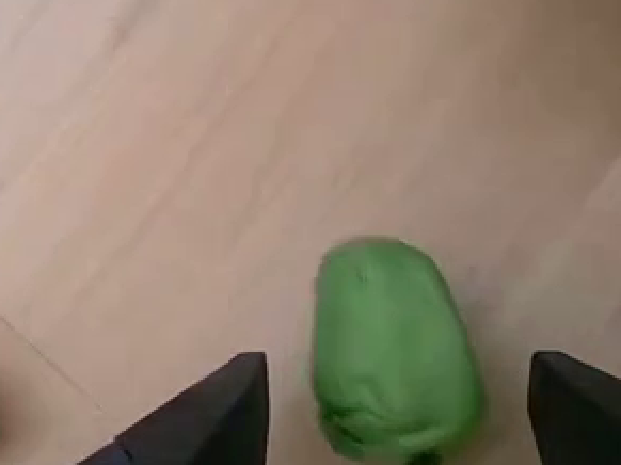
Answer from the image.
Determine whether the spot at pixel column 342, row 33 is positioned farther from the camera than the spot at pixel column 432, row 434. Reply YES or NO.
YES.
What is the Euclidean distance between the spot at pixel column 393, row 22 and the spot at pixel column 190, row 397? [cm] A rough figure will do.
9 centimeters.
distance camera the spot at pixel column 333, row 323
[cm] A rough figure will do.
11 centimeters.
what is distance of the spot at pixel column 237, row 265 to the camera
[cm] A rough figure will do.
13 centimeters.
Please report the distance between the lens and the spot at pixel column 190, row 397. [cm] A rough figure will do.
9 centimeters.
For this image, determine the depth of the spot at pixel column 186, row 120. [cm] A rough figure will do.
14 centimeters.
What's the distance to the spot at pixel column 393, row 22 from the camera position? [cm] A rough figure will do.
14 centimeters.
